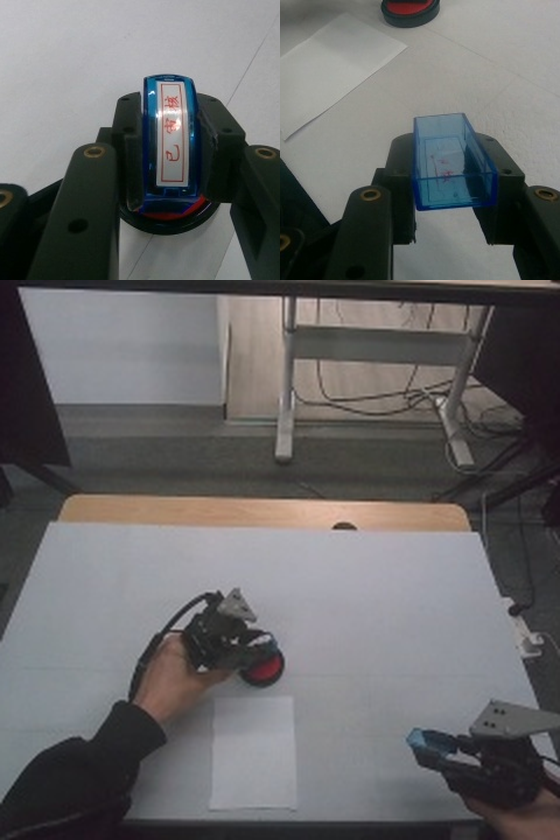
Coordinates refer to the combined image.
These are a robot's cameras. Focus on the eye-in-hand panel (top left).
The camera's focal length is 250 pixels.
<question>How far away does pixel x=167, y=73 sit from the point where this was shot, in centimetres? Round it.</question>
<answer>17 centimetres</answer>
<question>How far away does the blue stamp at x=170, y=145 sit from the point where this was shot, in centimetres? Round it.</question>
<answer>10 centimetres</answer>
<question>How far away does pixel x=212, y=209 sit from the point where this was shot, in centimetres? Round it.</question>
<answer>13 centimetres</answer>
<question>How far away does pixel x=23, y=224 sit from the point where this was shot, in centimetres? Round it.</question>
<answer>6 centimetres</answer>
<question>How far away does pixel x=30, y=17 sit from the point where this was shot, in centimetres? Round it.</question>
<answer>19 centimetres</answer>
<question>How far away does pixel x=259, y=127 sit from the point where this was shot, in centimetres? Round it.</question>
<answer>16 centimetres</answer>
